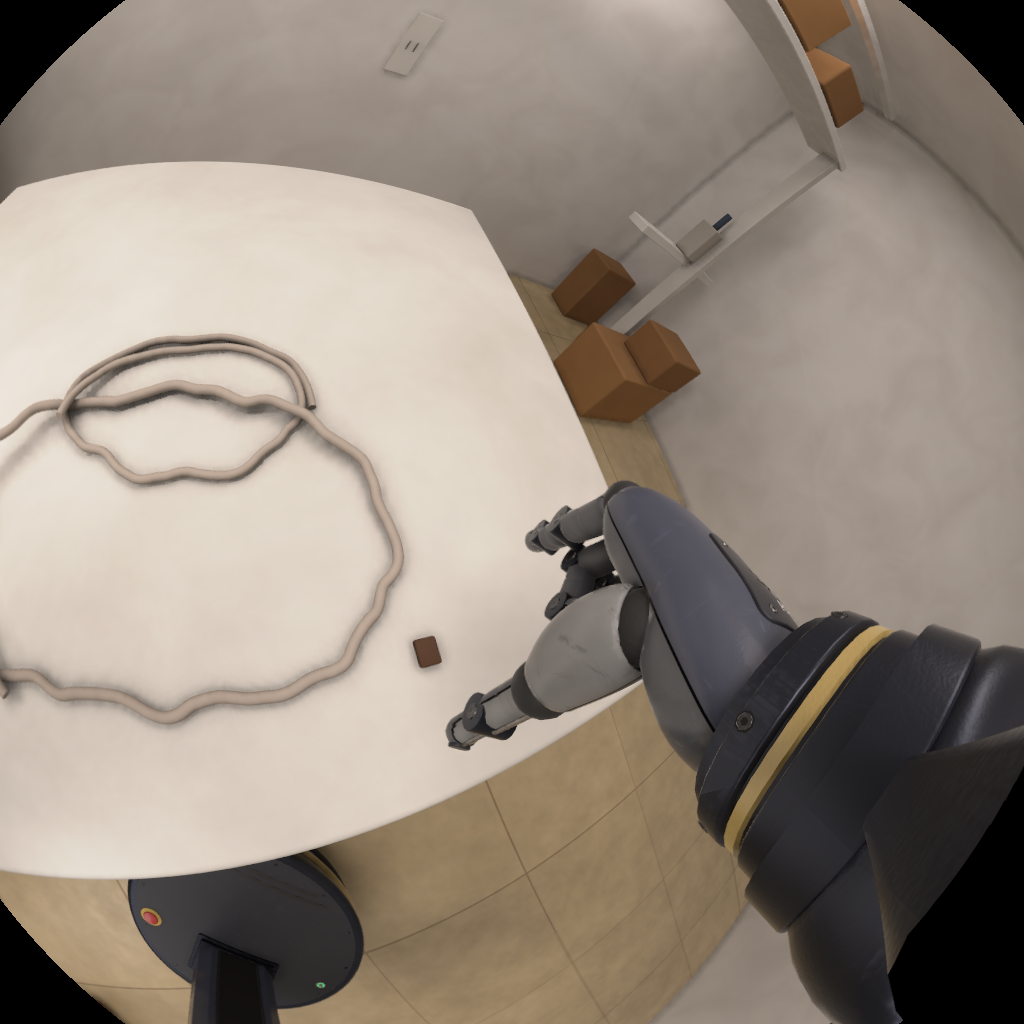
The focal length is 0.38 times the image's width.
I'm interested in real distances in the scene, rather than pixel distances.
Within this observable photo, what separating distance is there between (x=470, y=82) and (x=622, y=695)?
2304 millimetres

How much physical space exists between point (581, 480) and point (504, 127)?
1997 mm

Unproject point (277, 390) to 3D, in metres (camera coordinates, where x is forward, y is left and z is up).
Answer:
(0.384, 0.277, 0.144)

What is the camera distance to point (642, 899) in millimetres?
1016

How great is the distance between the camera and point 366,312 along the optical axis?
1.669ft

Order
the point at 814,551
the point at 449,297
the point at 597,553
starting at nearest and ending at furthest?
1. the point at 597,553
2. the point at 449,297
3. the point at 814,551

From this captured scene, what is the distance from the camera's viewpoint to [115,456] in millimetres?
244

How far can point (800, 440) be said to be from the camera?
66.74 inches

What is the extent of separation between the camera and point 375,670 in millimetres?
336

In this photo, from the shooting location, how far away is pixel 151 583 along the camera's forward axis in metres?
0.238

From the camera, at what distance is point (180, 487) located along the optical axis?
0.284 m

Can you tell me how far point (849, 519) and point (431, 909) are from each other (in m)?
2.467

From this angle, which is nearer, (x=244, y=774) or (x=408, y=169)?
(x=244, y=774)

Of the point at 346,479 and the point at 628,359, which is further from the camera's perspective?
the point at 628,359

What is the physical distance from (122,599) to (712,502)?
8.309ft

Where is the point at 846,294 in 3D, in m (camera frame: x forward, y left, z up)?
(1.296, -1.814, 1.179)

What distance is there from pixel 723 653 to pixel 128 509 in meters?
0.449

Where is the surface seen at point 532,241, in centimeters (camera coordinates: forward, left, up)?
(210.0, -13.4, 176.8)

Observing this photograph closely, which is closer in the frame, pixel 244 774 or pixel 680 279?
pixel 244 774

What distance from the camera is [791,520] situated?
1.784 meters

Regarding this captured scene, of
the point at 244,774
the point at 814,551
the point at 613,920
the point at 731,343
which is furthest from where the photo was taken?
the point at 731,343

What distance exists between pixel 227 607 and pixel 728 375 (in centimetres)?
248.7

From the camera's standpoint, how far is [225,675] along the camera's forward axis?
25.3 cm
